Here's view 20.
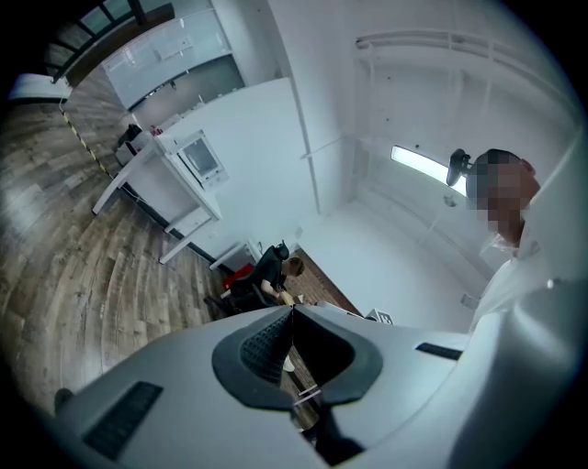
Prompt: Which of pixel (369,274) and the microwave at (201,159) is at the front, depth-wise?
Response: the microwave at (201,159)

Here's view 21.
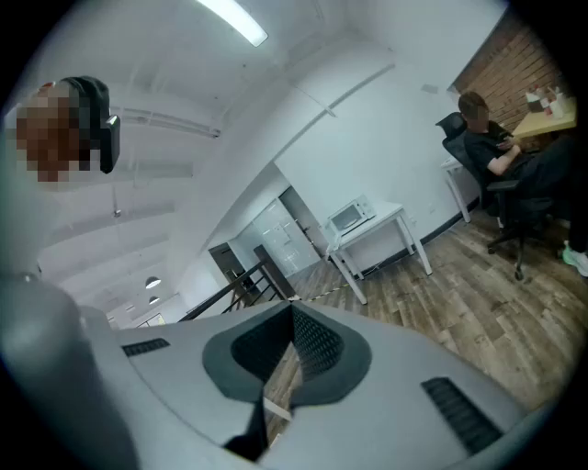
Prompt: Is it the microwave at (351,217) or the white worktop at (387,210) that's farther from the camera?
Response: the microwave

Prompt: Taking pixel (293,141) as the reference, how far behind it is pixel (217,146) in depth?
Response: approximately 1.6 feet

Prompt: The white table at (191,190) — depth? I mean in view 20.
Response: approximately 2.9 feet

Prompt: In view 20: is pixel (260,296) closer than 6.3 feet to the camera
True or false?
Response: true

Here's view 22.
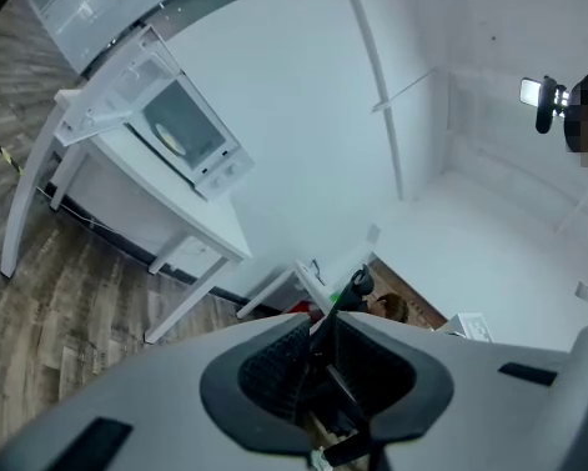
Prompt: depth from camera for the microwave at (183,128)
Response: approximately 2.0 feet

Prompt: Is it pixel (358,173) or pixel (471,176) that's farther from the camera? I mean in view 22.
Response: pixel (471,176)

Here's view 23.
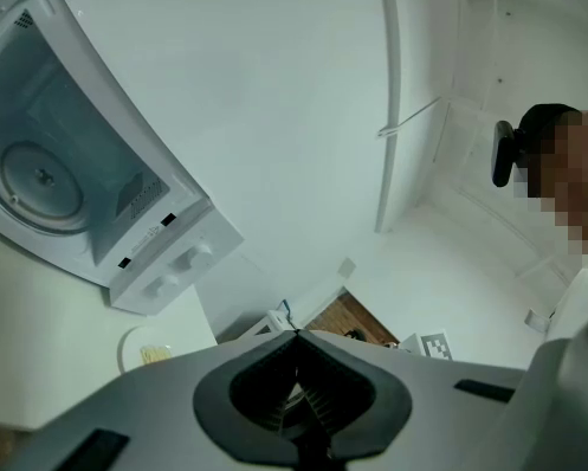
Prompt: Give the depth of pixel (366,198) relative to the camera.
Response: approximately 4.7 feet

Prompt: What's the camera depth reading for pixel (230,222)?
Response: approximately 0.9 feet

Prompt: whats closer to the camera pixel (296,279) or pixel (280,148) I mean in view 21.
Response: pixel (280,148)

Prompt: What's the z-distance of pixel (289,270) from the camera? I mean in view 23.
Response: approximately 4.5 feet

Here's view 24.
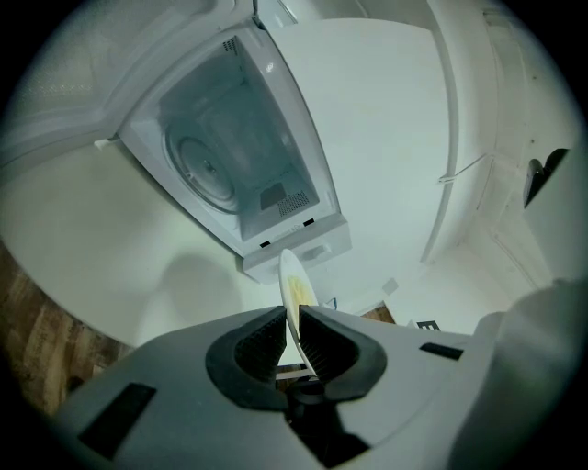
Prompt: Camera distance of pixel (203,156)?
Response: approximately 0.9 feet

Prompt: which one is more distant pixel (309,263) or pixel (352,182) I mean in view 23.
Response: pixel (309,263)

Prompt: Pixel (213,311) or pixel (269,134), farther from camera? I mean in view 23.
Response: pixel (213,311)

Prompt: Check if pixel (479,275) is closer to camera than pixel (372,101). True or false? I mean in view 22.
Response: false

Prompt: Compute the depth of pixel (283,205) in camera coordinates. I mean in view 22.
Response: approximately 4.8 feet

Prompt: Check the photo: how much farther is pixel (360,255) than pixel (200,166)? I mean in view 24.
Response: approximately 2.8 feet

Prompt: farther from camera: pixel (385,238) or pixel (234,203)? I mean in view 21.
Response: pixel (234,203)

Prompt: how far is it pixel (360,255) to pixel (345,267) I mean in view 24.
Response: approximately 0.5 feet

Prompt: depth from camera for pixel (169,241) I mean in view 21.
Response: approximately 13.5 feet

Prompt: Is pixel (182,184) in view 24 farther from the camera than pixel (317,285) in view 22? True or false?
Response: false

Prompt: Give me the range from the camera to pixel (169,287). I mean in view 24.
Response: approximately 0.5 feet

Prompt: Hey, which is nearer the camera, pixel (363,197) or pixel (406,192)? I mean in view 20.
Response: pixel (406,192)

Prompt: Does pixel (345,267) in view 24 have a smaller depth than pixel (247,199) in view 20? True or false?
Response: true

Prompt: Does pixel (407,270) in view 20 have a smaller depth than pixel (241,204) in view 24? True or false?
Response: false

